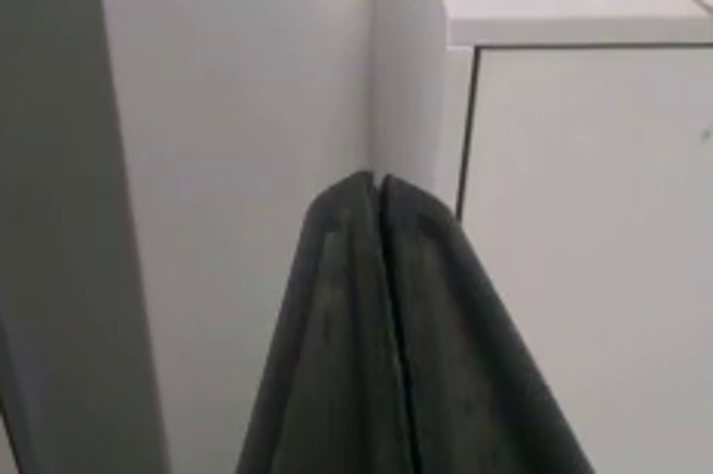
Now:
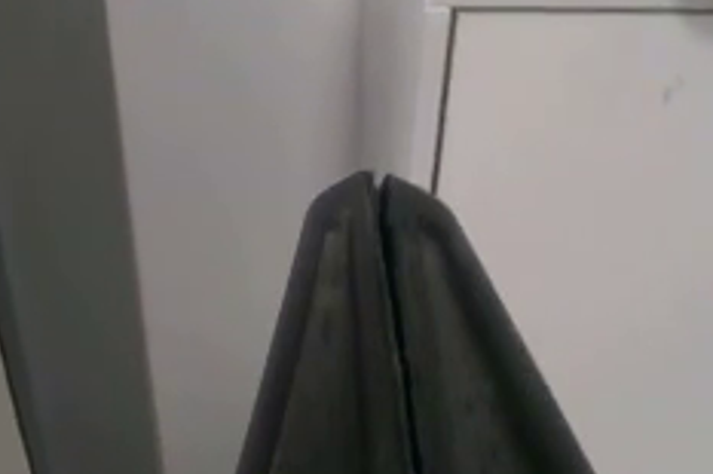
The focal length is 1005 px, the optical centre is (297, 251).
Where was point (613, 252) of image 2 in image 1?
[648, 296]
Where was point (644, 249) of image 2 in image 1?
[681, 293]
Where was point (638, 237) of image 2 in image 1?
[675, 280]
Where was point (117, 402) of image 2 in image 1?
[126, 436]
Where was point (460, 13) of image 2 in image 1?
[484, 51]
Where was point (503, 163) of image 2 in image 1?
[530, 207]
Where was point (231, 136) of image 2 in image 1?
[239, 159]
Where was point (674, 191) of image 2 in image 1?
out of view
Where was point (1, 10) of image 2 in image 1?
out of view
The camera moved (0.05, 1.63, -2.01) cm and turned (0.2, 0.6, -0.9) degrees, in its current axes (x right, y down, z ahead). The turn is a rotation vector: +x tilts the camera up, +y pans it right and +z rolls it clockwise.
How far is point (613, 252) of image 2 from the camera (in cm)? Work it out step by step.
In image 1: (648, 296)
Lens distortion: small
Corrected for the turn = (648, 296) rotated by (-0.2, -0.6, 0.9) degrees = (636, 305)
Disparity in y = 305 - 252 = 53 px
Pixels from centre = 305 - 251 = 54 px
Depth = (focal length × move down - pixels from centre × move ahead) / disparity = (1005 × 1.63 - 54 × (-2.01)) / 53 = (1638.15 - (-108.54)) / 53 = 1746.69 / 53 = 33.0 cm
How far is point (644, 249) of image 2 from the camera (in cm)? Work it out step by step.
In image 1: (681, 293)
Lens distortion: small
Corrected for the turn = (681, 293) rotated by (-0.2, -0.6, 0.9) degrees = (668, 302)
Disparity in y = 302 - 249 = 53 px
Pixels from centre = 302 - 251 = 51 px
Depth = (focal length × move down - pixels from centre × move ahead) / disparity = (1005 × 1.63 - 51 × (-2.01)) / 53 = (1638.15 - (-102.51)) / 53 = 1740.66 / 53 = 32.8 cm
